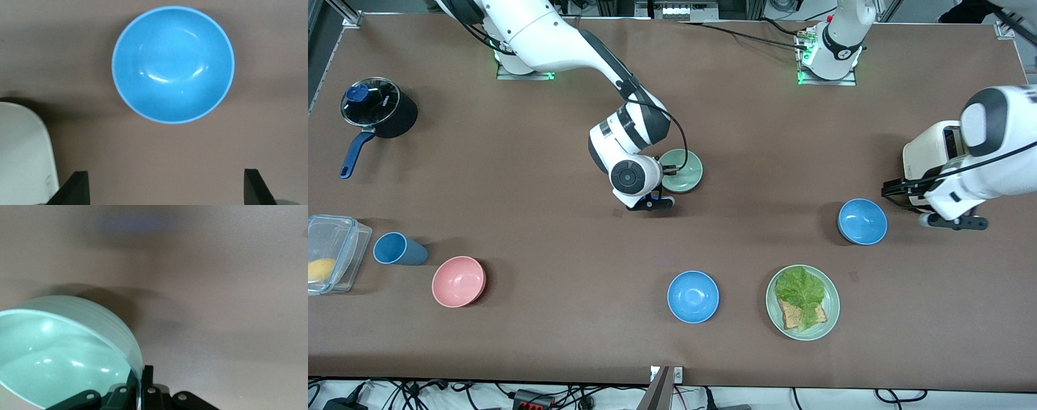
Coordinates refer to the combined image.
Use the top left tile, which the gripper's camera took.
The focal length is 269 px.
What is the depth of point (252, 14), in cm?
33.9
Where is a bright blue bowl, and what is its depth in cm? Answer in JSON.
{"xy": [173, 64], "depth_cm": 33.4}
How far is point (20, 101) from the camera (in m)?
0.35
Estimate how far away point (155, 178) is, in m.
0.40
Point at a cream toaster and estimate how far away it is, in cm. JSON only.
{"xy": [3, 162], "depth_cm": 26.7}
